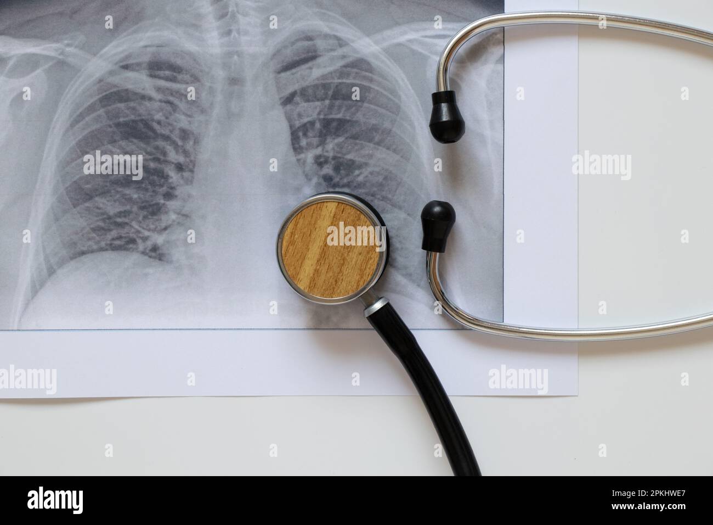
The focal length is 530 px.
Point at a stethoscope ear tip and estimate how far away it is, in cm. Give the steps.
Location: (436, 225)
Endpoints: (432, 251), (441, 201)
Size in pixels = √((441 − 432)² + (251 − 201)²) = 51 px
Real size ≈ 2.0 cm
Distance = focal length × real size / size in pixels = 530 × 2.0 / 51 = 20.8 cm
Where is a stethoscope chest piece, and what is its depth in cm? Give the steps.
Location: (332, 249)
Endpoints: (292, 285), (373, 210)
Size in pixels = √((373 − 292)² + (285 − 210)²) = 110 px
Real size ≈ 4.4 cm
Distance = focal length × real size / size in pixels = 530 × 4.4 / 110 = 21.2 cm
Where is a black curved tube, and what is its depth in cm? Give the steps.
Location: (426, 389)
Endpoints: (382, 307), (473, 474)
Size in pixels = √((473 − 382)² + (474 − 307)²) = 190 px
Real size ≈ 7.7 cm
Distance = focal length × real size / size in pixels = 530 × 7.7 / 190 = 21.5 cm
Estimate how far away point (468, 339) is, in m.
0.225
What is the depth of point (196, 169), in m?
0.226
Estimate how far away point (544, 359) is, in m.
0.226
